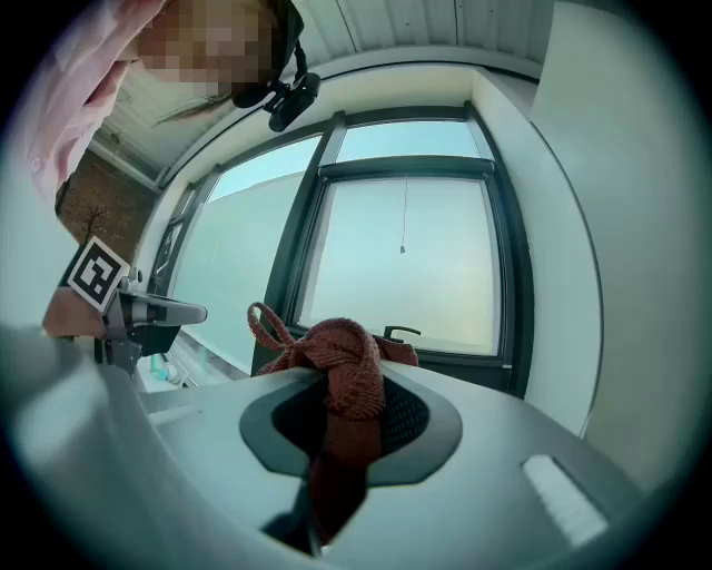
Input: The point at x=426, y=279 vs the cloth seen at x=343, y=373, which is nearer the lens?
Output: the cloth seen at x=343, y=373
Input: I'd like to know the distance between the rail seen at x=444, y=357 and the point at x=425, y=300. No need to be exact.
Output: 216 mm
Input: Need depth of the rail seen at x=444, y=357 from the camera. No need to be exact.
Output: 467 mm
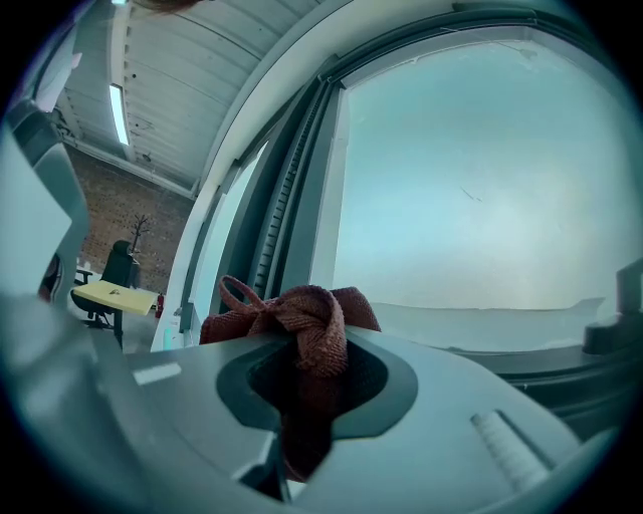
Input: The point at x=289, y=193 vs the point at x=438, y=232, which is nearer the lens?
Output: the point at x=438, y=232
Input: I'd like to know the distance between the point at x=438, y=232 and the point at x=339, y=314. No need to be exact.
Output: 140 mm
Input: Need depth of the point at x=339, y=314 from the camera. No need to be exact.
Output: 83 mm
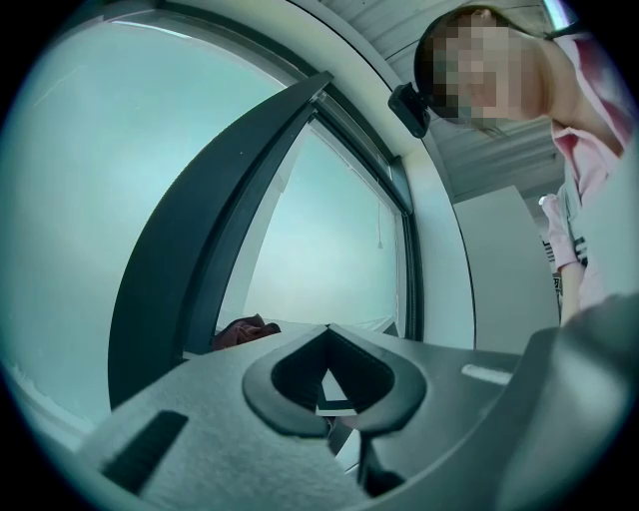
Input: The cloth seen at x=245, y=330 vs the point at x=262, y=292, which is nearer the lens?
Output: the cloth seen at x=245, y=330
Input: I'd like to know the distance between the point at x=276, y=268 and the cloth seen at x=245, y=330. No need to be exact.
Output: 184 mm
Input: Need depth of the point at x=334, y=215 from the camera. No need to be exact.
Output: 513 mm
